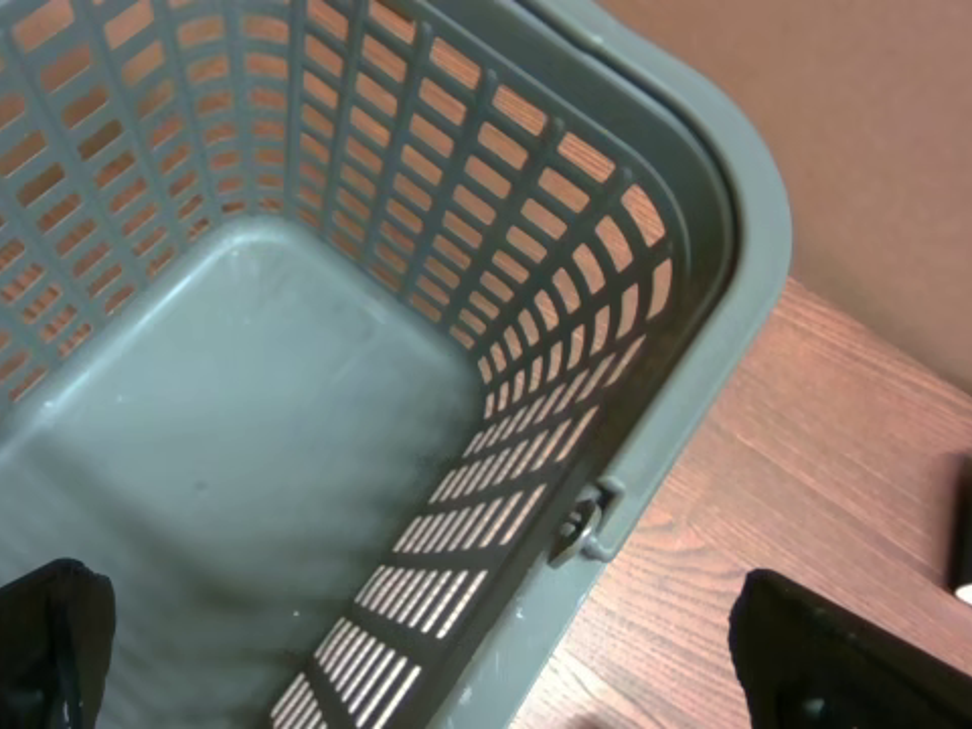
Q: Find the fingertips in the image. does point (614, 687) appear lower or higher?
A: lower
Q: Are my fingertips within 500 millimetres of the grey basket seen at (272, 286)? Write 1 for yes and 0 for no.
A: 1
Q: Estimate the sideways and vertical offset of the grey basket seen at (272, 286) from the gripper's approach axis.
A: left by 101 millimetres; down by 82 millimetres
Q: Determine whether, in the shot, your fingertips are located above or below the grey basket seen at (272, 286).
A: below
